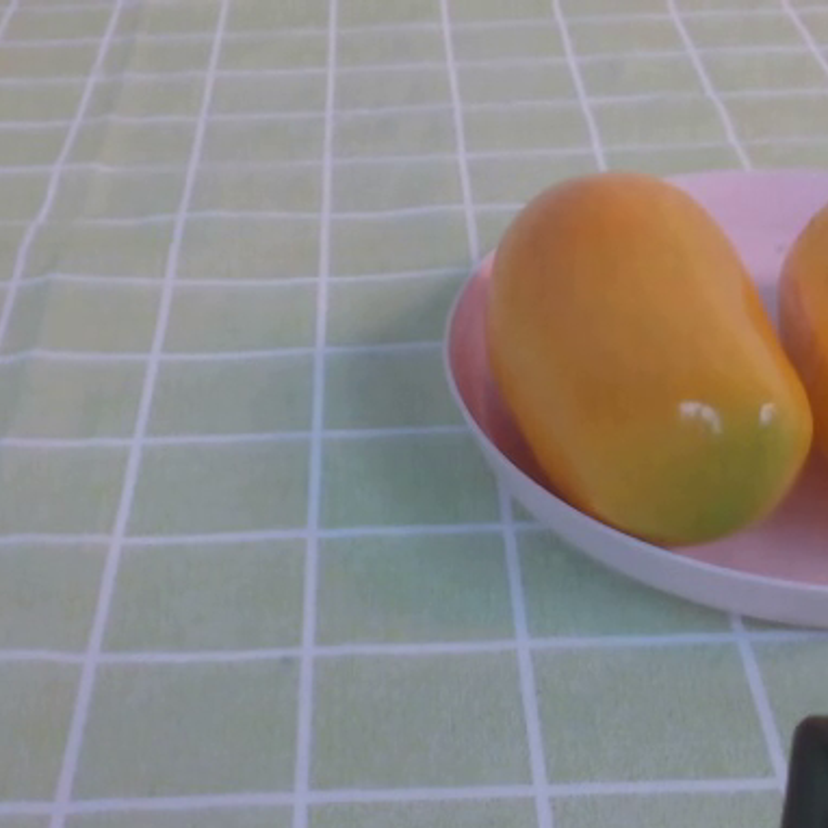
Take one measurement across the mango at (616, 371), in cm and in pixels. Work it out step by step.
Physical span ≈ 6.0 cm
Opposite edges: (516, 419), (761, 303)
Span in the image = √((761 - 516)² + (419 - 303)²) = 271 px
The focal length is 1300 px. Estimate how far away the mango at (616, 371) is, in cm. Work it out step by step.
Depth = focal length · physical span / span in the image = 1300 · 6.0 / 271 = 28.8 cm
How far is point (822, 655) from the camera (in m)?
0.282
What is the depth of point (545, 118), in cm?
48.6
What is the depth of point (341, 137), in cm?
48.4
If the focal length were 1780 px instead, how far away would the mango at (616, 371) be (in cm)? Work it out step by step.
Depth = focal length · physical span / span in the image = 1780 · 6.0 / 271 = 39.4 cm
